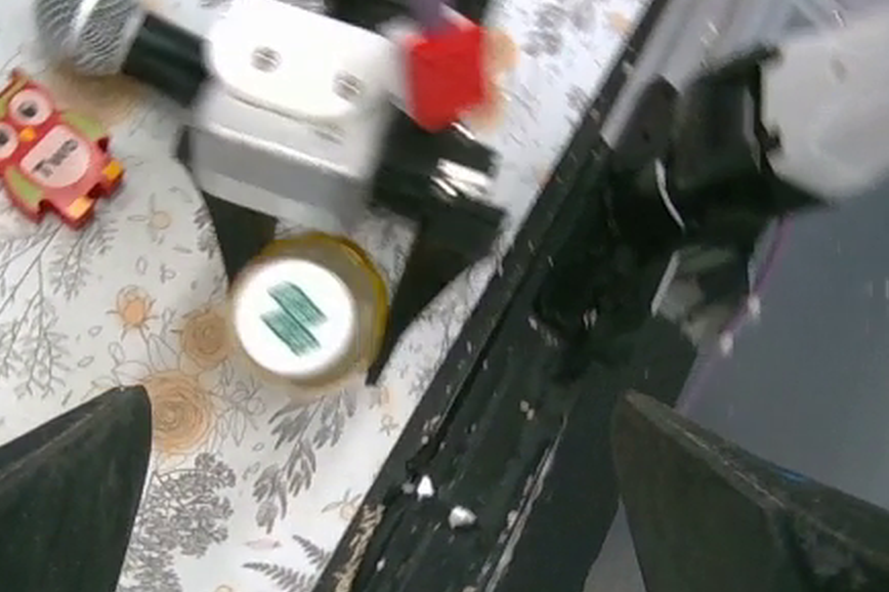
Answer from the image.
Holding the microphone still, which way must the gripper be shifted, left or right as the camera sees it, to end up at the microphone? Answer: left
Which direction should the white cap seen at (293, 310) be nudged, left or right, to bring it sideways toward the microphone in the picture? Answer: left
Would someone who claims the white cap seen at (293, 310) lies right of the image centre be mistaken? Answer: yes
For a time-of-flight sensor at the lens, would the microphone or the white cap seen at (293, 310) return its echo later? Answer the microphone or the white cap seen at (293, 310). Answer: the microphone
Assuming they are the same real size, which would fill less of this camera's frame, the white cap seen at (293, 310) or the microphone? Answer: the microphone
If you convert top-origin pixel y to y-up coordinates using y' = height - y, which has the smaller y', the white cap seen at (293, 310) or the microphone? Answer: the white cap
